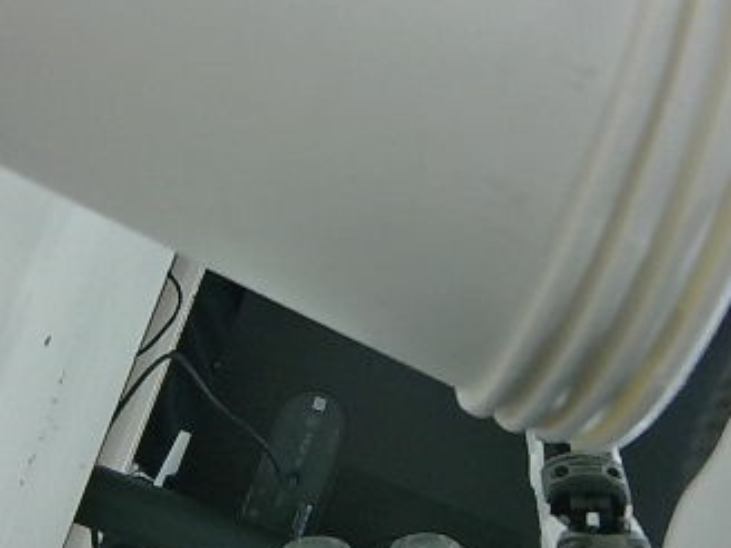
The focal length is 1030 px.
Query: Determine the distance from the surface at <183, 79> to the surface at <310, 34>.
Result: 0.019 metres.
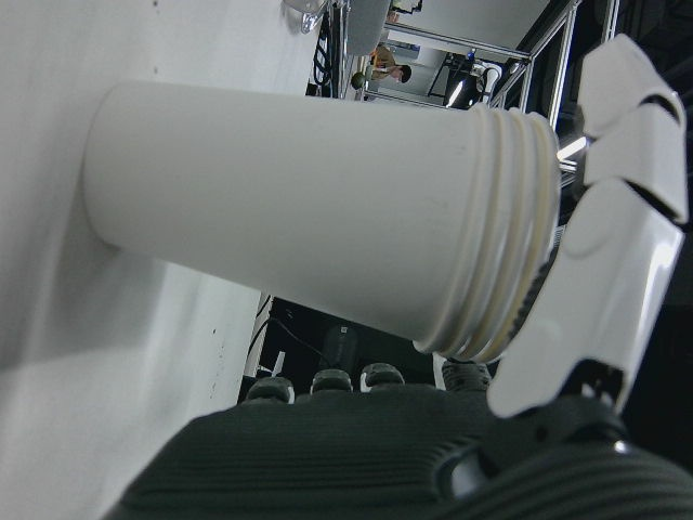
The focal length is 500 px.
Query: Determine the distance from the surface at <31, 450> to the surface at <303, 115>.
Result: 0.132 metres.
